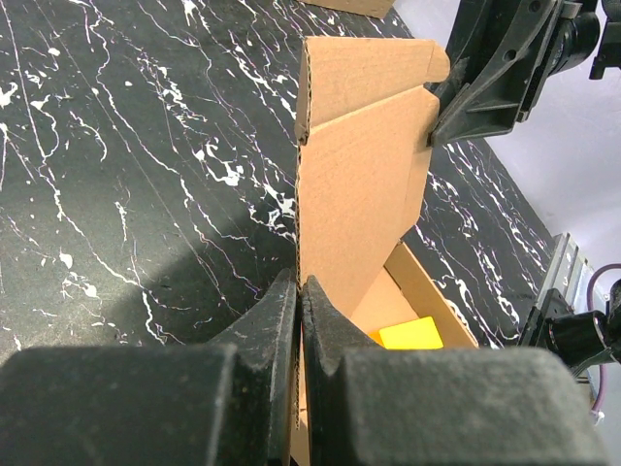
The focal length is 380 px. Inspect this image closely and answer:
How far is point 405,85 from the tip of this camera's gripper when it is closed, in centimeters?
13.1

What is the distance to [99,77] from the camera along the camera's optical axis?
0.273 meters

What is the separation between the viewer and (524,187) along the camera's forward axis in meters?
0.677

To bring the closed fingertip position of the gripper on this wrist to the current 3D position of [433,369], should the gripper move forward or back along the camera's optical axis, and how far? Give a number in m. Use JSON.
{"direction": "back", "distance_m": 0.117}

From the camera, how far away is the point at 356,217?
0.657ft

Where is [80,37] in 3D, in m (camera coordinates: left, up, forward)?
(0.164, 0.146, 0.276)

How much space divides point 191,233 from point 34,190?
9.4cm

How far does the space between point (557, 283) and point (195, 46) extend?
0.607 m

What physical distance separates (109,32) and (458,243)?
1.375 ft

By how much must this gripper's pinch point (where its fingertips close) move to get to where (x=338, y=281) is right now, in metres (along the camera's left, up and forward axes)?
(-0.020, -0.004, 0.047)

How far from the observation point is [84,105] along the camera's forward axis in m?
0.257

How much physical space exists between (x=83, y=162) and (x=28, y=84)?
6.1 centimetres

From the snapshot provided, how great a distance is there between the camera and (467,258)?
18.27 inches

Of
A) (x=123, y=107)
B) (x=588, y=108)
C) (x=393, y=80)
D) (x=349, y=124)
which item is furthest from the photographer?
(x=588, y=108)

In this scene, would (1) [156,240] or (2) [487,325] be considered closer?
(1) [156,240]

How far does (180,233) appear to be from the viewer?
0.259 m

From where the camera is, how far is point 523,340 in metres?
0.462

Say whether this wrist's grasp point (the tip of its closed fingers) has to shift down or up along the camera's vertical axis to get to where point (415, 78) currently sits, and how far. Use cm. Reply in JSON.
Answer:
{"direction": "up", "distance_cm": 11.0}

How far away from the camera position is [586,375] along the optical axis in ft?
1.701

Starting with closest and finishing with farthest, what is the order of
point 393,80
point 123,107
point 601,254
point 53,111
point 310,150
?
point 310,150, point 393,80, point 53,111, point 123,107, point 601,254

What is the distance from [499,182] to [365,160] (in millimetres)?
526

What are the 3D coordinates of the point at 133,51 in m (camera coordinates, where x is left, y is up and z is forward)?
(0.135, 0.146, 0.300)

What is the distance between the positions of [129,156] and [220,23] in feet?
0.654

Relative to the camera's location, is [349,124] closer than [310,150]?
No

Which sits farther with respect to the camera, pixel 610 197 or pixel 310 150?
pixel 610 197

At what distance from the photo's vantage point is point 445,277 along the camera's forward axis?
16.57 inches

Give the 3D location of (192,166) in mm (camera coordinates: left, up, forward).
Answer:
(84, 52, 288)
